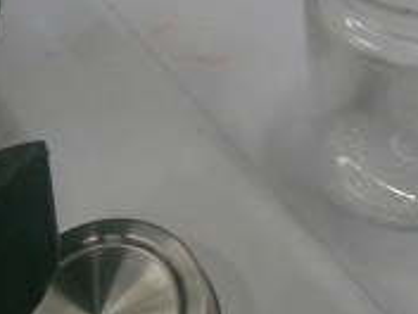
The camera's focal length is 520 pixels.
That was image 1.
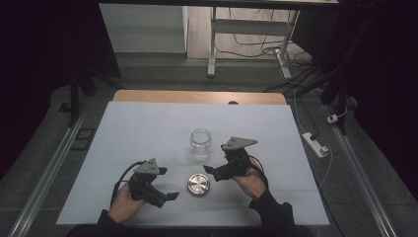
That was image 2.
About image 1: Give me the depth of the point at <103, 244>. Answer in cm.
about 18.2 cm
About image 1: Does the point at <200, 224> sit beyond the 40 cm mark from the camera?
nope
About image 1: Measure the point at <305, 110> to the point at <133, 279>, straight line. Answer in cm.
about 10.5 cm
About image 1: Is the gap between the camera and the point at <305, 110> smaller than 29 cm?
yep
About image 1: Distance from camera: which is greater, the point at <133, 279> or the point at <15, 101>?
the point at <15, 101>
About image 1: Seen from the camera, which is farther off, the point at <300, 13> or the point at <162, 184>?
the point at <300, 13>
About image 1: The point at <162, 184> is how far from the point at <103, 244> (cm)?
about 4.3 cm
